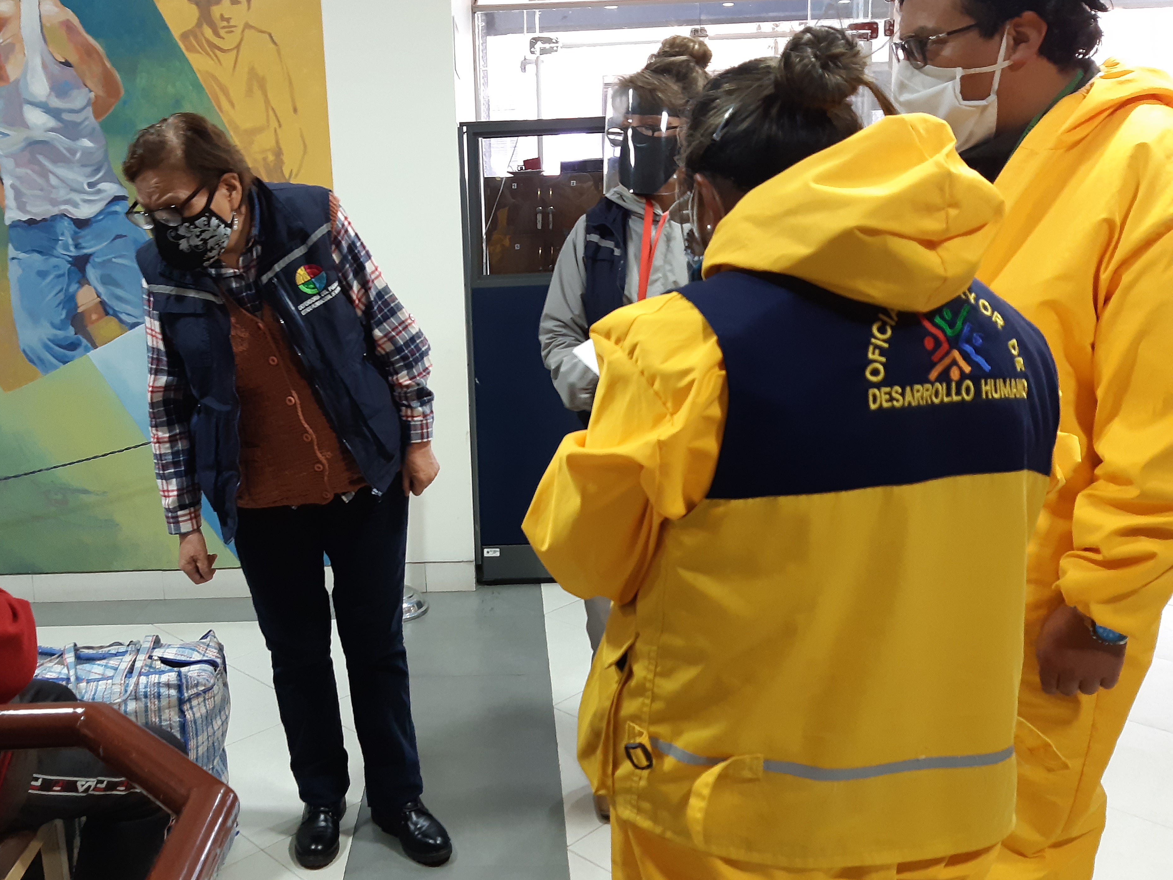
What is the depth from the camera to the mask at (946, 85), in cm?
131.0
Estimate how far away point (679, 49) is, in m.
2.161
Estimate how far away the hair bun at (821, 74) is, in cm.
109.0
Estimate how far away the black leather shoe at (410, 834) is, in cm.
234.1
